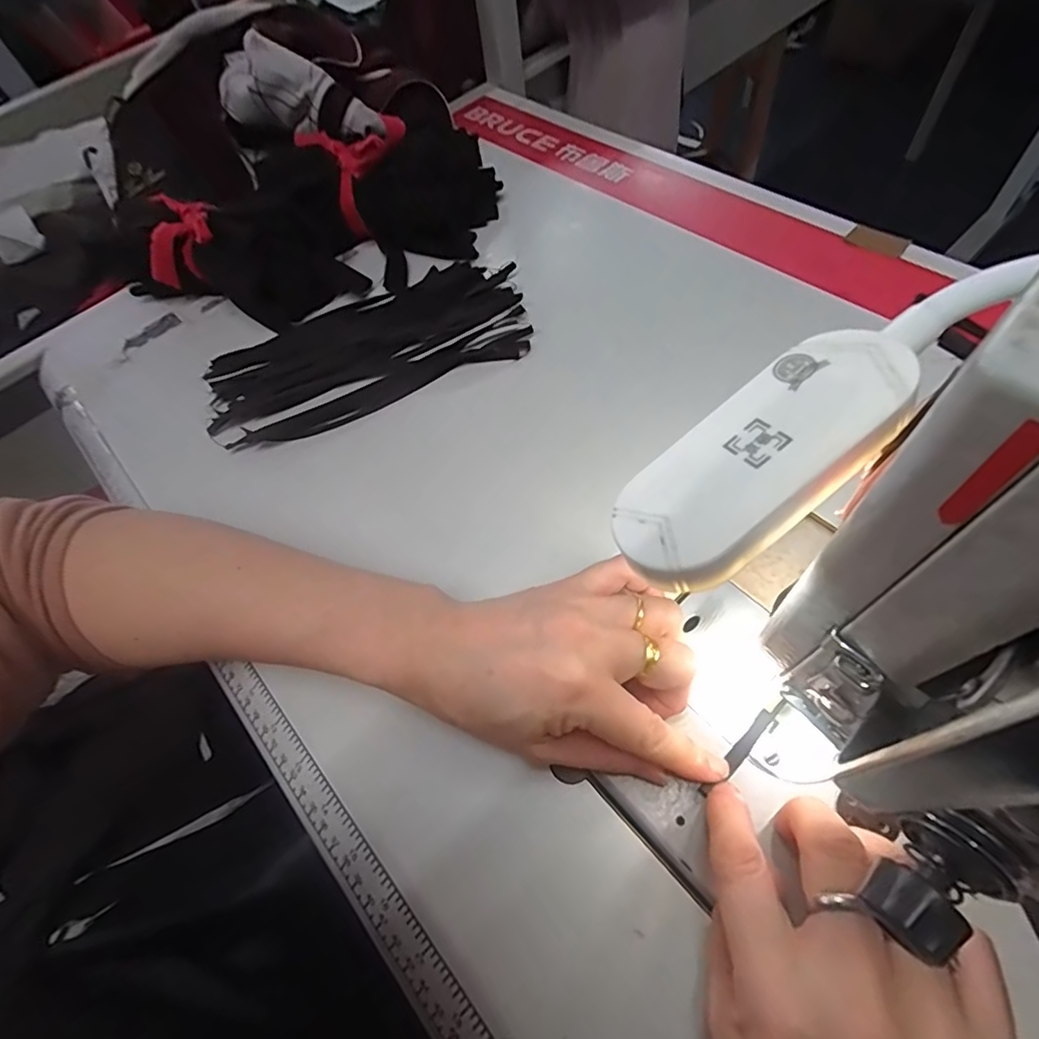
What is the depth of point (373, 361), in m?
0.386
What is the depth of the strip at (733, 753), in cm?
24.0
